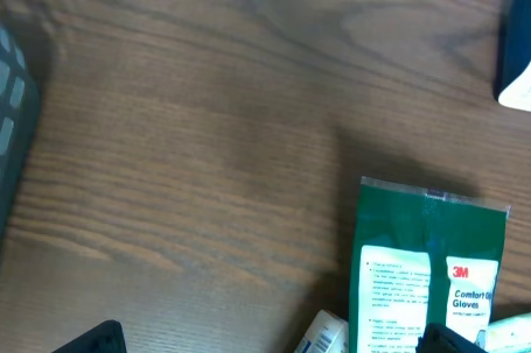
**Would the teal packet at pixel (427, 232) have to move leftward in the picture to reach its centre?
[A] no
[B] yes**
[B] yes

**Were this image turned on its side counterclockwise, would the barcode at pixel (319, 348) be shown above or below the teal packet at pixel (427, 232)?
[A] above
[B] below**
[B] below

**Compared with the teal packet at pixel (427, 232), does the barcode have more room between it and the photo's bottom edge?
[A] yes
[B] no**
[B] no

**Rotating the picture 90 degrees counterclockwise, which would sit farther right, the teal packet at pixel (427, 232) or the barcode?
[A] the barcode
[B] the teal packet**
[A] the barcode

